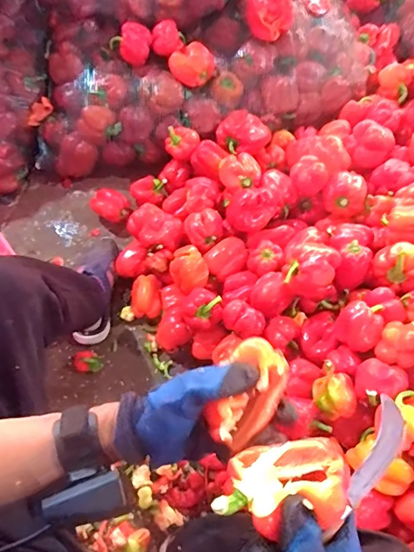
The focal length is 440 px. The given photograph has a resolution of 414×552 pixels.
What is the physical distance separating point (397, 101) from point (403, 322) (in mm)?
652

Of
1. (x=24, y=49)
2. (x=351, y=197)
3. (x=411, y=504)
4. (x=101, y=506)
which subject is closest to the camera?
(x=101, y=506)

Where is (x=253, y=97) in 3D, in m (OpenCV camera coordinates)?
(0.113, -0.427, 1.075)

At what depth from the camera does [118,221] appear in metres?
1.02

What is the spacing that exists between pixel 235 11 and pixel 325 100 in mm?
314

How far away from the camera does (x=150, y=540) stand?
715 mm

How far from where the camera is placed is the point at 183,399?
36.2cm

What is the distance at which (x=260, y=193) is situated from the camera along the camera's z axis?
0.85m

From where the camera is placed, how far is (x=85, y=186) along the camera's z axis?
1.13m

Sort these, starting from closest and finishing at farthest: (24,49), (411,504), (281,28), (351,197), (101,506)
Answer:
(101,506) < (411,504) < (351,197) < (281,28) < (24,49)

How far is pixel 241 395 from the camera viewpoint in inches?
14.71

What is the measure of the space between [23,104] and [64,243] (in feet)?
1.08

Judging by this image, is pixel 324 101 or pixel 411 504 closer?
pixel 411 504

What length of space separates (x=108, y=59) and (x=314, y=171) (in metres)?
0.56

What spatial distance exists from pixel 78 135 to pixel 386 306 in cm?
76.5

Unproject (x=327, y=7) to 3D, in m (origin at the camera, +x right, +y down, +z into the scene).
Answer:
(0.301, -0.666, 1.115)

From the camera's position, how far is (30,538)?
0.47 meters

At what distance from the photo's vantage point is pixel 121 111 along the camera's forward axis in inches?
40.02

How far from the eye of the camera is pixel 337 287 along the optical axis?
81.0cm

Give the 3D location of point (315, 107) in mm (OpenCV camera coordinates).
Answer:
(264, -409, 1079)

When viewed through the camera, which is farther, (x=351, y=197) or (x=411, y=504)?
(x=351, y=197)

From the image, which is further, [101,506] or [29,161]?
[29,161]

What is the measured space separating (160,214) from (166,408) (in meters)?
0.60
